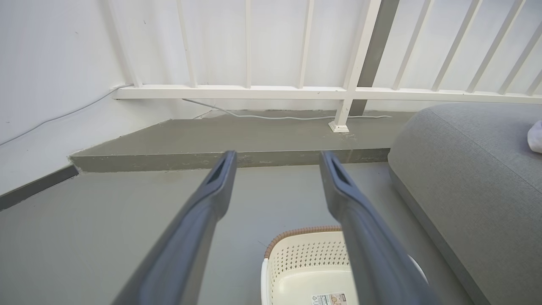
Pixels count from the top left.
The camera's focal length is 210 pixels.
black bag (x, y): Can't see any black bag.
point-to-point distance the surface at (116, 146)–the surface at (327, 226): 73 centimetres.
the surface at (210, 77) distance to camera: 93 centimetres.
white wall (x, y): (51, 84)
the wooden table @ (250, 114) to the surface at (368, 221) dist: No wooden table visible.
